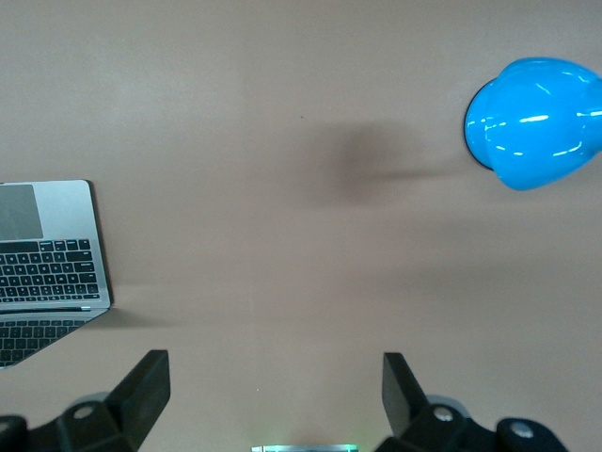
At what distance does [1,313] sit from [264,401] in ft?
1.522

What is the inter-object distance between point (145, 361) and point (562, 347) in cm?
72.0

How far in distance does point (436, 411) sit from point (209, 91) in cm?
52.0

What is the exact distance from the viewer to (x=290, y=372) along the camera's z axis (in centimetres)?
63.0

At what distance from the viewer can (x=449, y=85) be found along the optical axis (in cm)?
52.6

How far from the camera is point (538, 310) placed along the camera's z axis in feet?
1.989

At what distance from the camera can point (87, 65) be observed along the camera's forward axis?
517 mm

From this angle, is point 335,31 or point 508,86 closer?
point 508,86

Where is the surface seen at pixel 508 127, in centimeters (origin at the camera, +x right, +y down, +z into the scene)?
(17.7, -8.6, 31.2)

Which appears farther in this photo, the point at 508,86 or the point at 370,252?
the point at 370,252

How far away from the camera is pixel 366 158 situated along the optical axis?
549mm

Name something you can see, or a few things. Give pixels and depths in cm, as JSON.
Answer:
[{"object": "laptop", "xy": [48, 263], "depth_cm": 57.5}]

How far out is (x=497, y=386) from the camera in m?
0.639

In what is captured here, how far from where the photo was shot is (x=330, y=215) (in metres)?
0.568

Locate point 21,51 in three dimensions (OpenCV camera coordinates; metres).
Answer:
(-0.400, -0.250, 0.512)

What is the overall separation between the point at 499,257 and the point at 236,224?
426 mm

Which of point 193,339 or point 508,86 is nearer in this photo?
point 508,86

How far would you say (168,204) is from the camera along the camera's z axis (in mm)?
562
